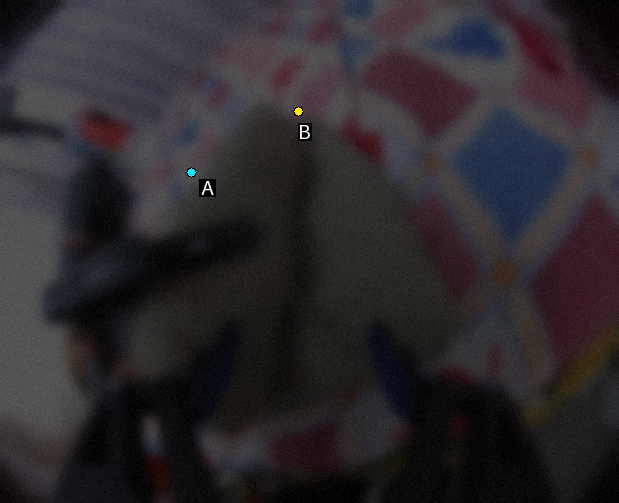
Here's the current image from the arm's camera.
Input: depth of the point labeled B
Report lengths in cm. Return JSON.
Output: {"estimate_cm": 31.0}
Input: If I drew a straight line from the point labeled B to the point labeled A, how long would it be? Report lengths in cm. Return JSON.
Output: {"estimate_cm": 40.3}
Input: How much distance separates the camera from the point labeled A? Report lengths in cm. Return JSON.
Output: {"estimate_cm": 57.8}
